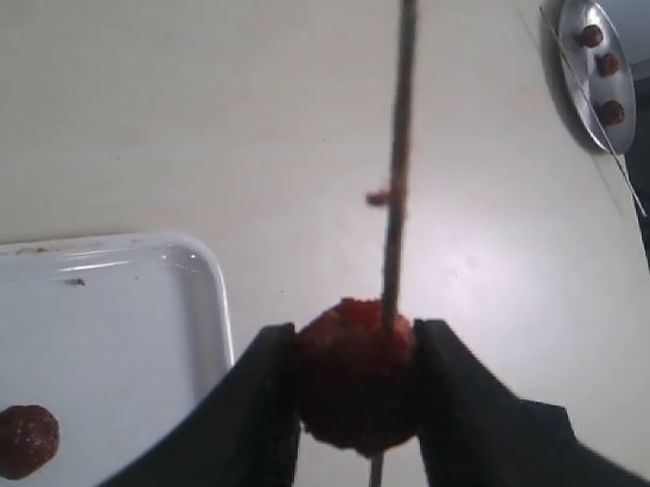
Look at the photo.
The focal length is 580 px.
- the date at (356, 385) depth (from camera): 107 millimetres
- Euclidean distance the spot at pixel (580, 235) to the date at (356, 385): 585 millimetres
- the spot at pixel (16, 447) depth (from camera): 229 millimetres
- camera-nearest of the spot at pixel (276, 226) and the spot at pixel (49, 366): the spot at pixel (49, 366)
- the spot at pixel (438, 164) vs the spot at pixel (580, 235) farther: the spot at pixel (580, 235)
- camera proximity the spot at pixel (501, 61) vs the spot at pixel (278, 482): the spot at pixel (278, 482)
